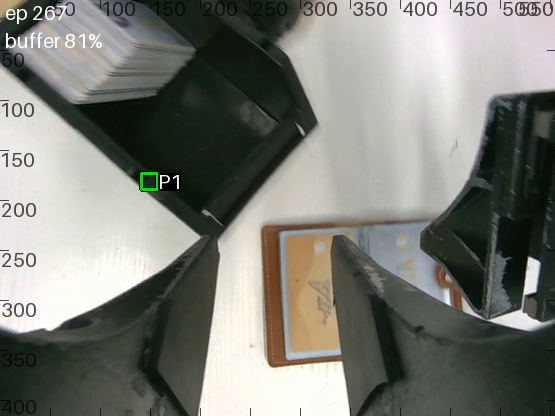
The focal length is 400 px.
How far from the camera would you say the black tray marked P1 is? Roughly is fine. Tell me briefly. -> Somewhere near 231 millimeters.
